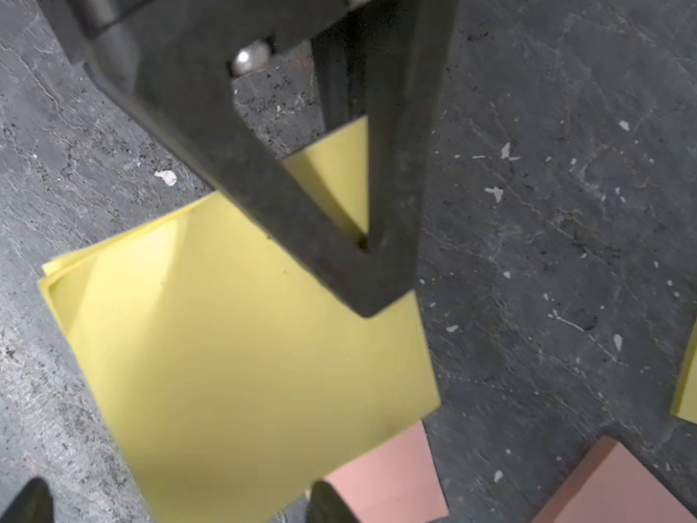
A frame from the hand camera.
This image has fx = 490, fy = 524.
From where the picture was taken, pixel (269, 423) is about 4.7 inches away.
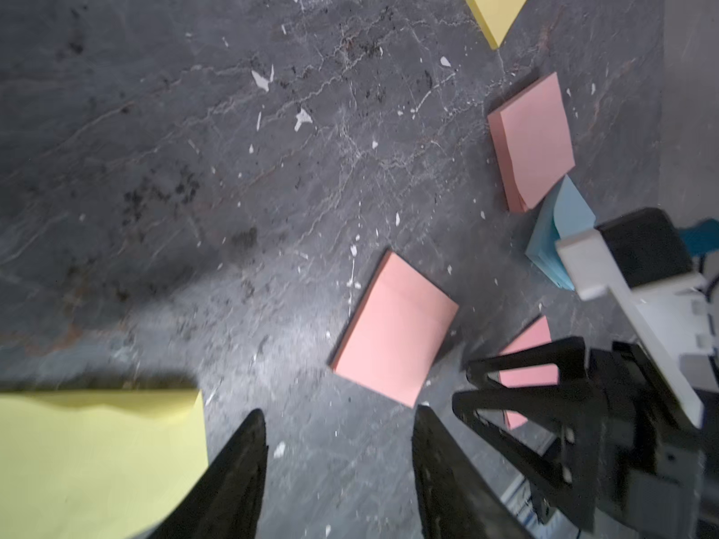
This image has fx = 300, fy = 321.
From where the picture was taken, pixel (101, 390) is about 4.6 inches away.
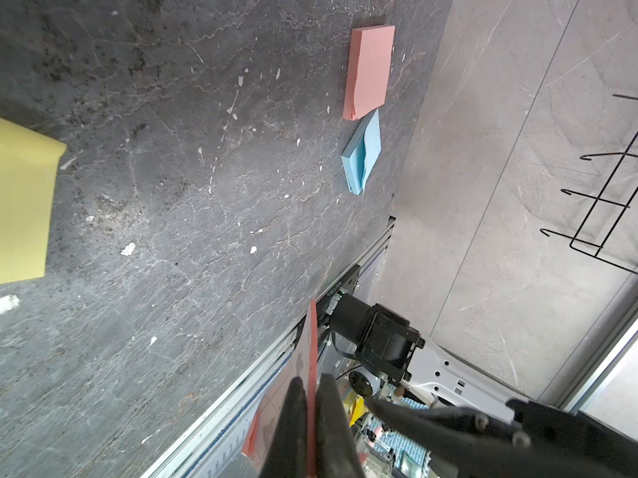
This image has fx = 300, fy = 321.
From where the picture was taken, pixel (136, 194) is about 5.9 inches away.
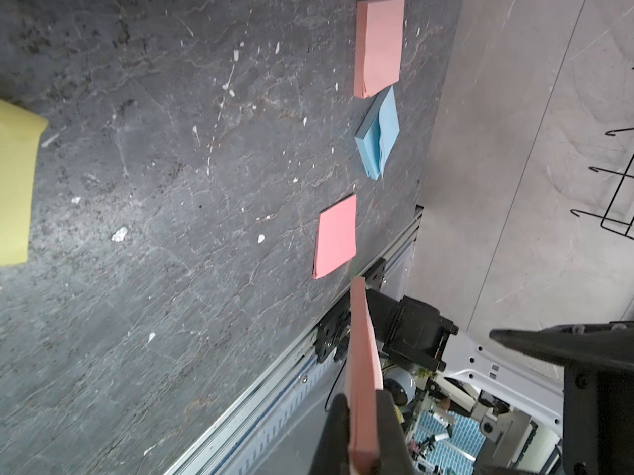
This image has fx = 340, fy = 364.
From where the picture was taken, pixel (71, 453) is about 8.1 inches away.
